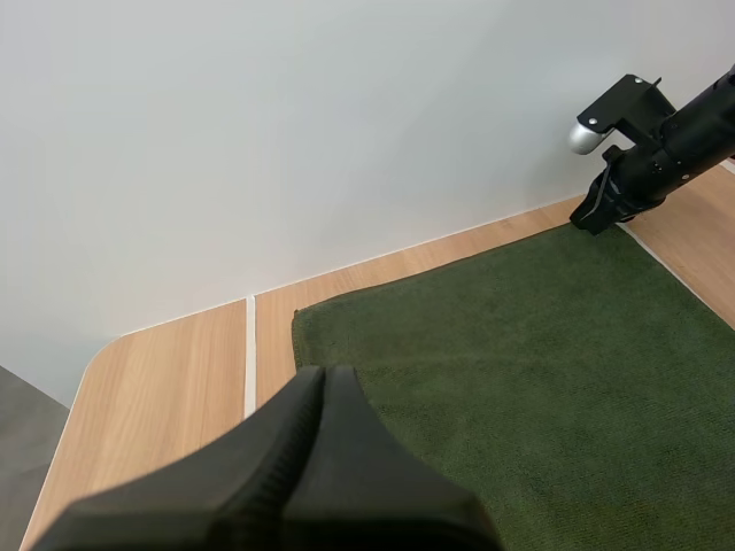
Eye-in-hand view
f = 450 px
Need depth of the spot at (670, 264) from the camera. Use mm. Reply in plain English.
It's 451 mm away.
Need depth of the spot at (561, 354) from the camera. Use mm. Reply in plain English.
It's 409 mm away.
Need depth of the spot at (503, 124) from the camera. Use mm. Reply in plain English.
It's 469 mm away.
